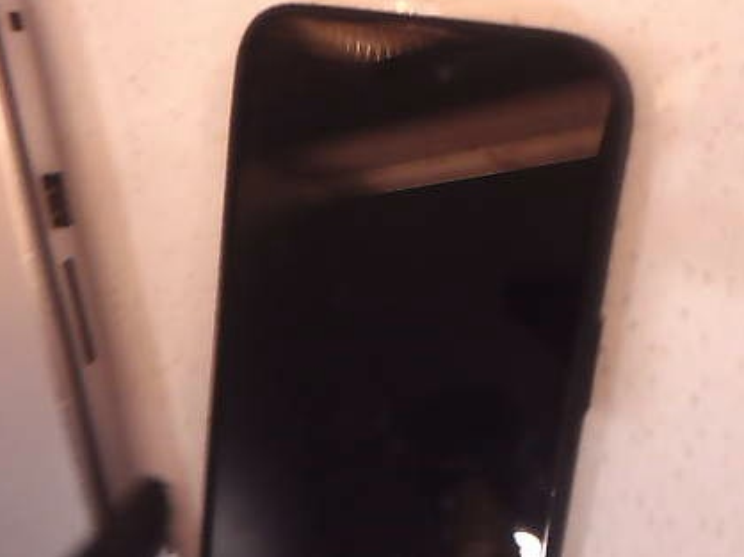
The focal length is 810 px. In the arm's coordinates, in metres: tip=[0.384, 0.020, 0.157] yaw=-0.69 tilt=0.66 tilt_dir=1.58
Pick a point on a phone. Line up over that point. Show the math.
Phone: at (408, 324)
Where the gripper would land: (491, 382)
Offset right in the picture: about -0.017 m
Offset up in the picture: about 0.009 m
Picture right, in the arm's axes = (cos(yaw), sin(yaw)) = (cos(-0.69), sin(-0.69)) = (0.771, -0.637)
Picture up, in the arm's axes = (-sin(yaw), cos(yaw)) = (0.637, 0.771)
Move = offset right * picture right + offset up * picture up = -0.017 * (0.771, -0.637) + 0.009 * (0.637, 0.771) = (-0.007, 0.018) m
Target = tip + move = (0.384, 0.020) + (-0.007, 0.018) = (0.377, 0.038) m
Length of the move = sqrt((-0.007)^2 + 0.018^2) = 0.019 m
Lined up before the move (within 0.02 m)? 0.019 < 0.02, so yes
